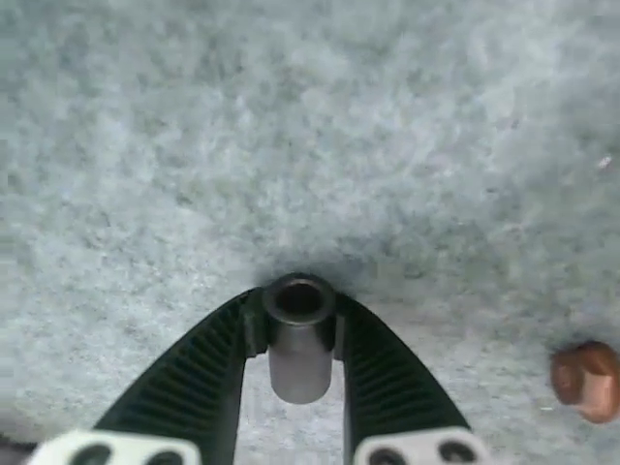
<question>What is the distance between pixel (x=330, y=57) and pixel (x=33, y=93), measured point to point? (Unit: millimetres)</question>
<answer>~61 millimetres</answer>
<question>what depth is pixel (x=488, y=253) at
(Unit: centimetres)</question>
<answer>~9.6 centimetres</answer>
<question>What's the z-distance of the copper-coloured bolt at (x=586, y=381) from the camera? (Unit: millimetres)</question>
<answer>~112 millimetres</answer>
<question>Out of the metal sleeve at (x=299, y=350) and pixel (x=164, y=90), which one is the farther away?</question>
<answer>the metal sleeve at (x=299, y=350)</answer>
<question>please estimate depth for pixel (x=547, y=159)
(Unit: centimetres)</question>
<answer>~8.0 centimetres</answer>
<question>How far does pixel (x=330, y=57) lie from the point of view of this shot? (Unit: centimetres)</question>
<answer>~7.4 centimetres</answer>
